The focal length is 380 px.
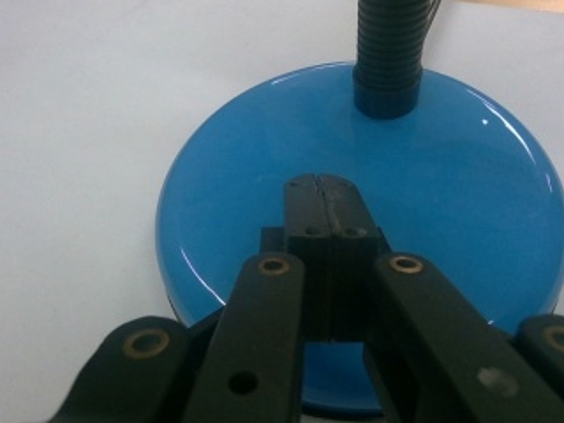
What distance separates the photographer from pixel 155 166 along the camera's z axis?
178 millimetres

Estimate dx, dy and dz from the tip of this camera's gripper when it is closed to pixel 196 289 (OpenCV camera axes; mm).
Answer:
(-36, 17, 3)

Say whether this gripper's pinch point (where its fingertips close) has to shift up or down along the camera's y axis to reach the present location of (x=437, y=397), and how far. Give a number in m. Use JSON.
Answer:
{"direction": "down", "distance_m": 0.019}

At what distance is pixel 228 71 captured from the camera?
21.4cm

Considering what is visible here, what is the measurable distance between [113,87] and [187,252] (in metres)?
0.145

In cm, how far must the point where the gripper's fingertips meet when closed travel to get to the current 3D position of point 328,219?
2.6

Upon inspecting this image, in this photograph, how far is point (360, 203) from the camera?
0.094 meters

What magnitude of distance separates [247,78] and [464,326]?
0.182m

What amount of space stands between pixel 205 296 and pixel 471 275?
7.5cm

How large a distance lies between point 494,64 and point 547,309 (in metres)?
0.135

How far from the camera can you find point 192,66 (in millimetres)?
222

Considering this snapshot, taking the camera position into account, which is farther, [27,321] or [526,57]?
[526,57]

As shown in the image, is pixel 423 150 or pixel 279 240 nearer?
pixel 279 240

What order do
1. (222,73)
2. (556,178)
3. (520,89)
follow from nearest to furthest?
(556,178) < (520,89) < (222,73)

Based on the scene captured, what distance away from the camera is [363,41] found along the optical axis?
0.124 meters

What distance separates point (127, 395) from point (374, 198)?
0.300 feet

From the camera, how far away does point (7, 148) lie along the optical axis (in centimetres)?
19.9

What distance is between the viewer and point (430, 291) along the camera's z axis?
6.5 centimetres

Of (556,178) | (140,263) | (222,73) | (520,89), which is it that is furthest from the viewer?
(222,73)

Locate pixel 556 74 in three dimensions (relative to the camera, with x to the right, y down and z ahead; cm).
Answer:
(13.0, -6.5, 17.8)

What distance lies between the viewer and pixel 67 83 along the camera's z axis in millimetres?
228

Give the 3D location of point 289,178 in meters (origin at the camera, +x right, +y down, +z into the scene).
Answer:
(0.003, -0.011, 0.125)

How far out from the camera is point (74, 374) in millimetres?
127

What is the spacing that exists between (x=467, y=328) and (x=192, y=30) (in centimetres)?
24.7

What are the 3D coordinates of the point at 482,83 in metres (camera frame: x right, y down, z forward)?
(0.096, -0.061, 0.181)

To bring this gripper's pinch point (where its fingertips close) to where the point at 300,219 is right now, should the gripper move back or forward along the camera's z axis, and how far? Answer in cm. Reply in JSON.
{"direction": "back", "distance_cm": 2.5}
